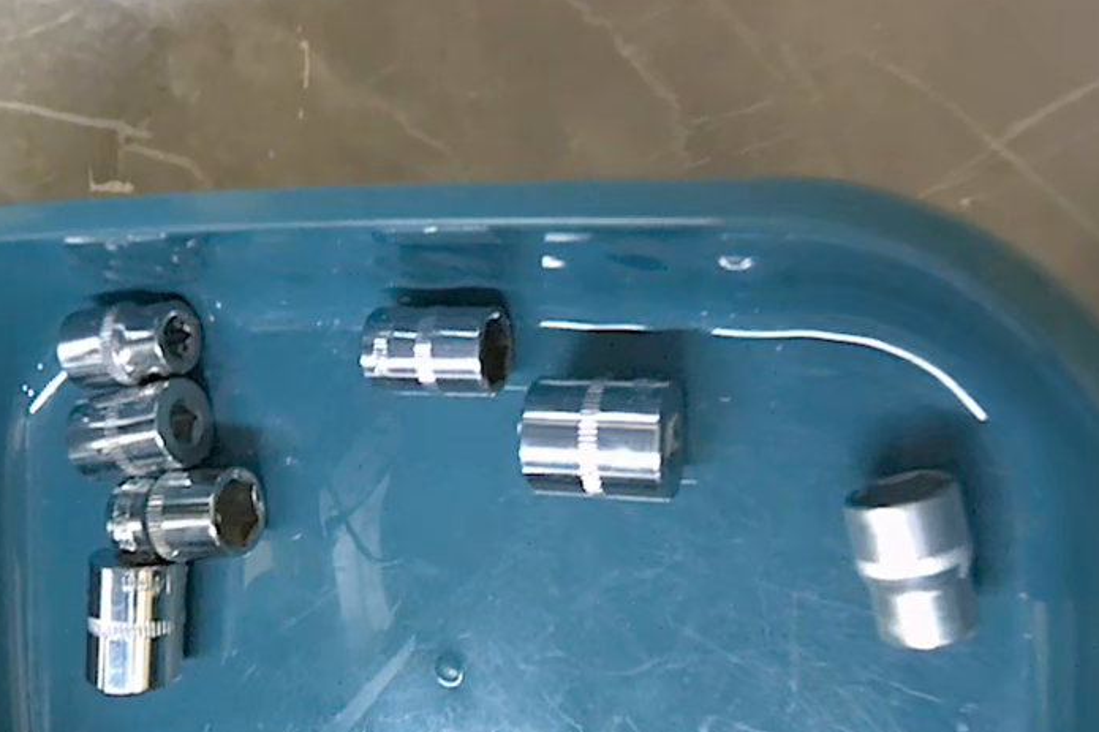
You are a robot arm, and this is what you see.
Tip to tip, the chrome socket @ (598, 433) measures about 1.1 inches.
